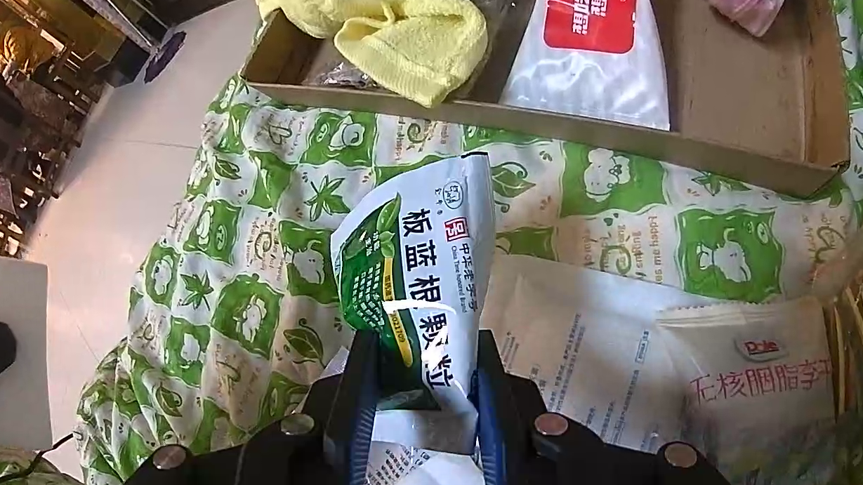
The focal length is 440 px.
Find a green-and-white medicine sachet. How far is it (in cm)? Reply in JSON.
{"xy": [422, 269], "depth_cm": 11.2}
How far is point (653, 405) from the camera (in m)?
0.12
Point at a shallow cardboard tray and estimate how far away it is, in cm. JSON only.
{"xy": [752, 107], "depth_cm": 14.2}
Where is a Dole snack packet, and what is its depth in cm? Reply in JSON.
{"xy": [759, 374], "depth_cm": 9.9}
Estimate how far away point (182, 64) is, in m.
1.66
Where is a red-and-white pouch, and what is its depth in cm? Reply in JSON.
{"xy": [597, 23], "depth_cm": 15.4}
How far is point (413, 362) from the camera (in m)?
0.11
